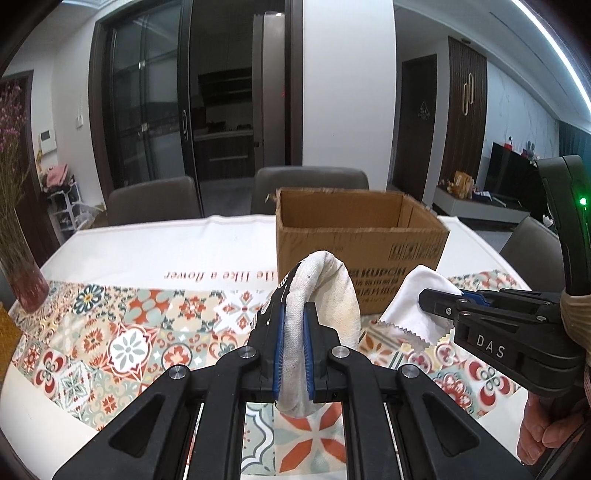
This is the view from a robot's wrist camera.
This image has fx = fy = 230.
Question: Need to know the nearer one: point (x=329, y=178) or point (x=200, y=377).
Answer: point (x=200, y=377)

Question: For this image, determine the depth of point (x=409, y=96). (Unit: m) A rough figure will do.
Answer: 2.50 m

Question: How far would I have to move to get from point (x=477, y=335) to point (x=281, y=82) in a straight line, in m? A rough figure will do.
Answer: 1.61 m

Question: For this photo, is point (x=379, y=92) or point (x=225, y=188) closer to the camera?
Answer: point (x=379, y=92)

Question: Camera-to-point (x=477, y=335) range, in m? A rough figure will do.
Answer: 0.08 m

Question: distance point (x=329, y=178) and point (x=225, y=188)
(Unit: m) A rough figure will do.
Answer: 2.75 m

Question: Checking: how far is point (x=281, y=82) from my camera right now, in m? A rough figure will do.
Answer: 1.20 m

